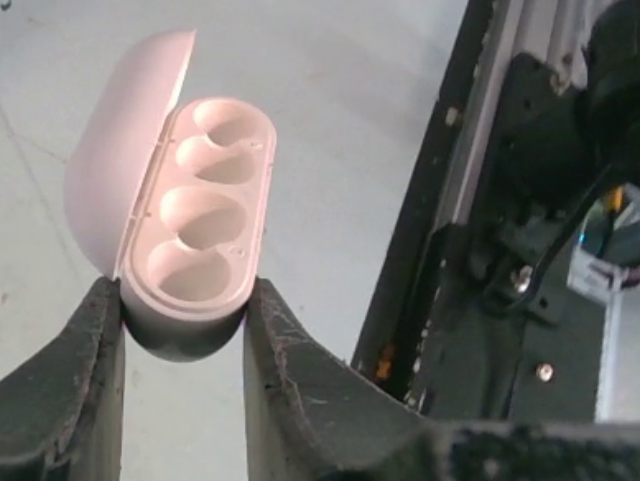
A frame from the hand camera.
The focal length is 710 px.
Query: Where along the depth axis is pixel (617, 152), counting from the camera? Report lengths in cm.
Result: 40.3 centimetres
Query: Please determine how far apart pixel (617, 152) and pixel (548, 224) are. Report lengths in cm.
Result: 7.6 centimetres
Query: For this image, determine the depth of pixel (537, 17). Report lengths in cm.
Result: 57.2 centimetres
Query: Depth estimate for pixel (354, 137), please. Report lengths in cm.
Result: 43.7 centimetres
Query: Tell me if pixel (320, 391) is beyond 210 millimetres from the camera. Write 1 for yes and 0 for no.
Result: 0
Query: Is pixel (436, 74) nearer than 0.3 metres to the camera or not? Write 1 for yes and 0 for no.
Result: 0
